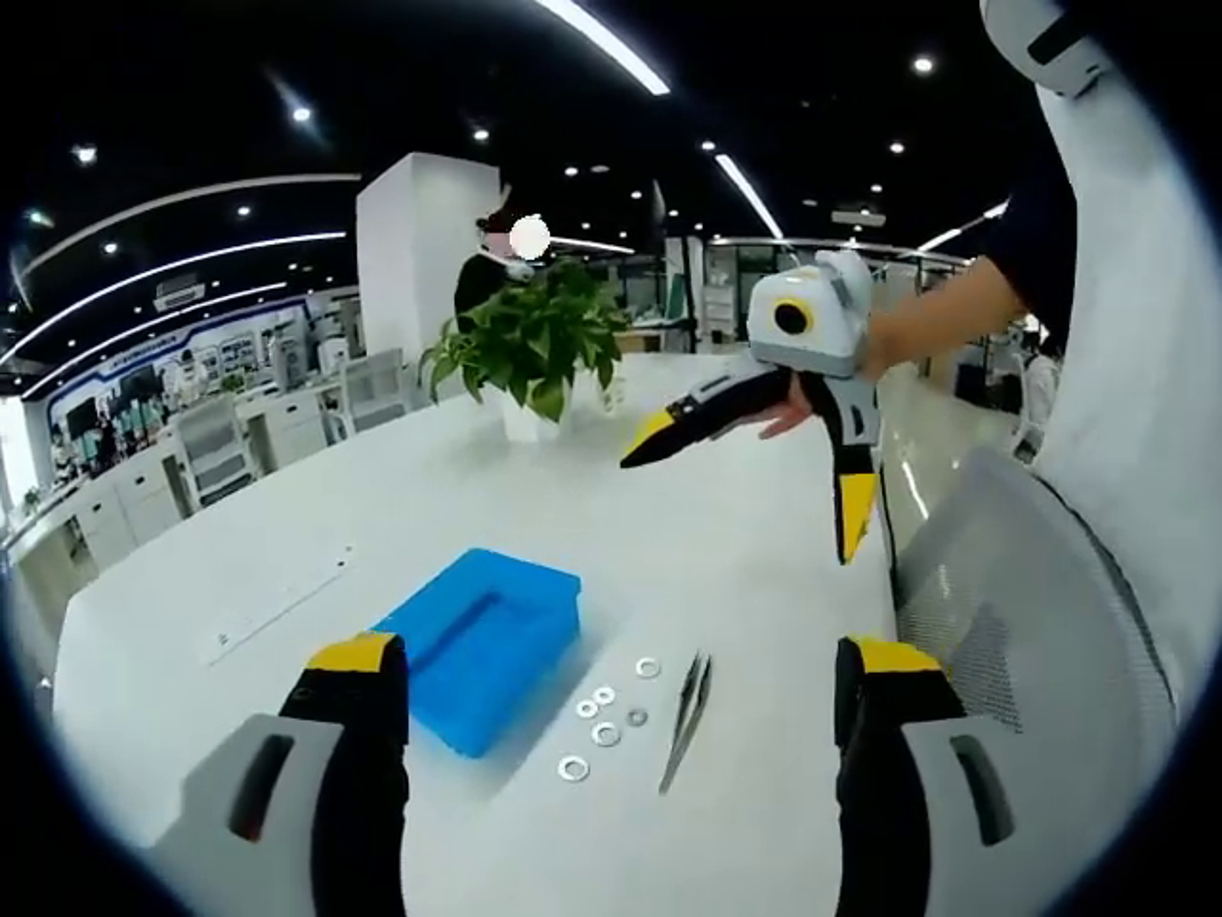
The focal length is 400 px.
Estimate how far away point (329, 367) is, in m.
2.77
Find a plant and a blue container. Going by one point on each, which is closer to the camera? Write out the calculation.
Plant: at (524, 342), depth ≈ 63.9 cm
Blue container: at (489, 625), depth ≈ 32.9 cm
Compare the depths: 32.9 < 63.9
Closer to the camera: blue container
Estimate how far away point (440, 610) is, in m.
0.31
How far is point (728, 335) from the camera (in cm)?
537.5
